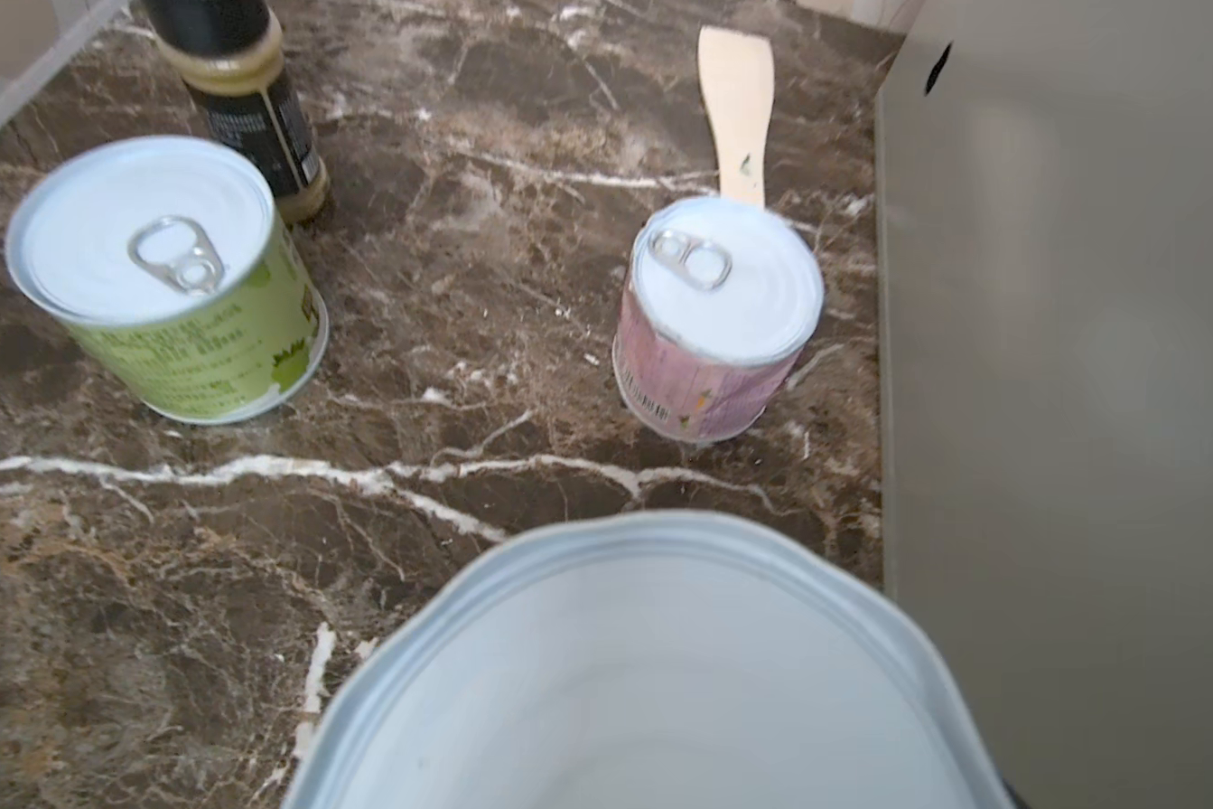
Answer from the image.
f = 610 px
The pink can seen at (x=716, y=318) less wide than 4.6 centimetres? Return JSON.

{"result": false}

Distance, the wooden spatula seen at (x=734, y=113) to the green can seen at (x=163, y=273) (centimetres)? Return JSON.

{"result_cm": 29.9}

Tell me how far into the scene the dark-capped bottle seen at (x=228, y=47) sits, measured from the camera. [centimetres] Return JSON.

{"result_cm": 21.3}

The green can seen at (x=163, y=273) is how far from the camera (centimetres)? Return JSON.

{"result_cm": 19.3}

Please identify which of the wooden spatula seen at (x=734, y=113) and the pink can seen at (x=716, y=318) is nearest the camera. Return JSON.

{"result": "pink can"}

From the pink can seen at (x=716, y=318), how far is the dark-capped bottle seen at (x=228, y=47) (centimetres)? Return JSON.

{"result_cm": 19.3}

